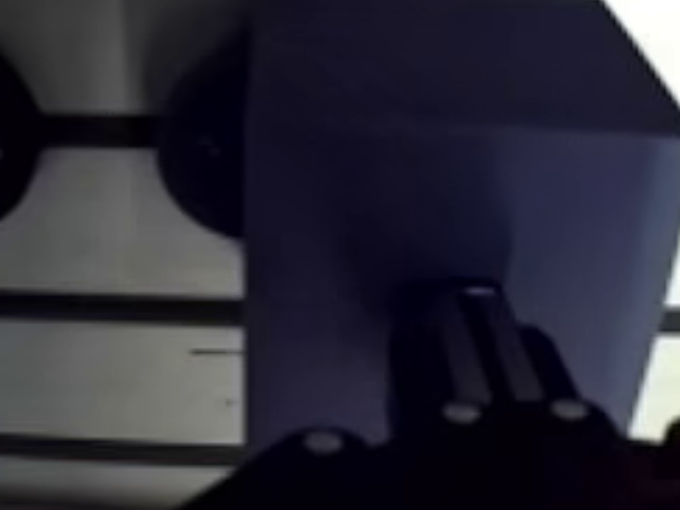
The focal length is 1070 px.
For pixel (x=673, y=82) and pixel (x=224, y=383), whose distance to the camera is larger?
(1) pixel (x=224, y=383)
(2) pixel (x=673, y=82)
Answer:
(1) pixel (x=224, y=383)
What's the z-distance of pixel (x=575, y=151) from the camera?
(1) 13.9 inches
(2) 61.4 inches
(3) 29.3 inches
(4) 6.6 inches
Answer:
(4) 6.6 inches
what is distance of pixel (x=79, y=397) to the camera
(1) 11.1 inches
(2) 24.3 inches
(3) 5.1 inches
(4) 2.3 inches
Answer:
(1) 11.1 inches
